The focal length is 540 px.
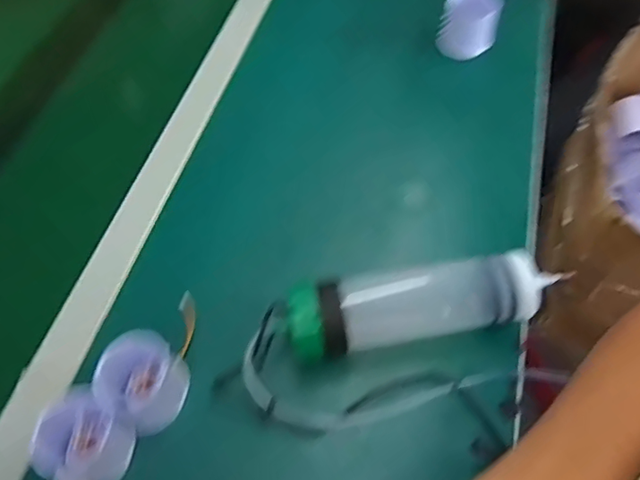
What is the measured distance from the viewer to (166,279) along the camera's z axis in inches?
20.62

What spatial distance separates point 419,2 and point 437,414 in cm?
56.1

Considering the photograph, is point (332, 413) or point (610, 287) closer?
point (332, 413)

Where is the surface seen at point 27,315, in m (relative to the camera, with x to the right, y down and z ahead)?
(-0.306, 0.079, 0.569)

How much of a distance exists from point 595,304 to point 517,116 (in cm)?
26.7

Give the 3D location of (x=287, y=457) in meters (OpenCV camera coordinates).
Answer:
(-0.025, 0.171, 0.424)

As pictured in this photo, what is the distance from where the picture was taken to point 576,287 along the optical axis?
60.5cm

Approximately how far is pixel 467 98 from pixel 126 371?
1.834 ft

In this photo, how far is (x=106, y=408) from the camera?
387 mm

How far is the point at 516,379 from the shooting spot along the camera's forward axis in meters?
0.422

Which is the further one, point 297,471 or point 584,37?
point 584,37

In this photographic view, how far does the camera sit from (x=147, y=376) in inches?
16.30

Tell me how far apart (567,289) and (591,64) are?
1.730ft

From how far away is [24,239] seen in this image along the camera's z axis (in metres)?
0.623

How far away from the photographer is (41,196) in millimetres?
679

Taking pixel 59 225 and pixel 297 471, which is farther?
pixel 59 225

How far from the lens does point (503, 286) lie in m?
0.414

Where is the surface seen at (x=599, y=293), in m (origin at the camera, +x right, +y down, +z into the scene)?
(0.306, 0.058, 0.584)

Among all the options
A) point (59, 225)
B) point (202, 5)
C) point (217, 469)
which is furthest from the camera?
point (202, 5)

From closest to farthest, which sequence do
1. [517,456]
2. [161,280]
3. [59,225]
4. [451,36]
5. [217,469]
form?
[517,456], [217,469], [161,280], [451,36], [59,225]

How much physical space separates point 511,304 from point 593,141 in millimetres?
265

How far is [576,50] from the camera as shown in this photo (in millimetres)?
936

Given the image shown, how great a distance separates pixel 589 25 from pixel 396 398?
80.1 centimetres
